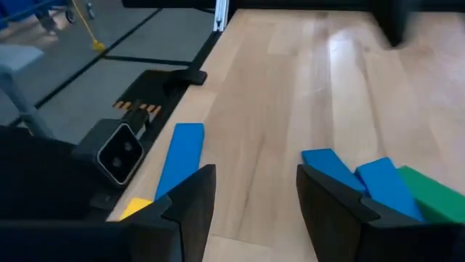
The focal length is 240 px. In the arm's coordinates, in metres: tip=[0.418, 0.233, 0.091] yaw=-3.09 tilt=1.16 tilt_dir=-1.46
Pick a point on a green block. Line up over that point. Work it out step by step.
Green block: pixel (439, 201)
Going straight down, the gripper lands at: (266, 246)
Gap right in the picture: about 0.127 m
Gap up in the picture: about 0.020 m
Picture right, in the arm's axes = (cos(yaw), sin(yaw)) = (cos(-3.09), sin(-3.09)) = (-0.999, -0.052)
Picture up, in the arm's axes = (-sin(yaw), cos(yaw)) = (0.052, -0.999)
Move = gap right * picture right + gap up * picture up = 0.127 * (-0.999, -0.052) + 0.020 * (0.052, -0.999) = (-0.126, -0.027) m
New position = tip + move = (0.418, 0.233) + (-0.126, -0.027) = (0.292, 0.206) m
Length of the move = sqrt((-0.126)^2 + (-0.027)^2) = 0.129 m
Lined up to begin with (within 0.02 m)? 0.129 >= 0.02, so no
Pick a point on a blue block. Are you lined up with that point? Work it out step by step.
Blue block: pixel (184, 151)
Going straight down, the gripper lands at: (266, 246)
Gap right in the picture: about -0.067 m
Gap up in the picture: about 0.082 m
Picture right, in the arm's axes = (cos(yaw), sin(yaw)) = (cos(-3.09), sin(-3.09)) = (-0.999, -0.052)
Picture up, in the arm's axes = (-sin(yaw), cos(yaw)) = (0.052, -0.999)
Move = gap right * picture right + gap up * picture up = -0.067 * (-0.999, -0.052) + 0.082 * (0.052, -0.999) = (0.071, -0.078) m
New position = tip + move = (0.418, 0.233) + (0.071, -0.078) = (0.489, 0.155) m
Length of the move = sqrt(0.071^2 + (-0.078)^2) = 0.105 m
Lined up (within 0.02 m)? 0.105 >= 0.02, so no
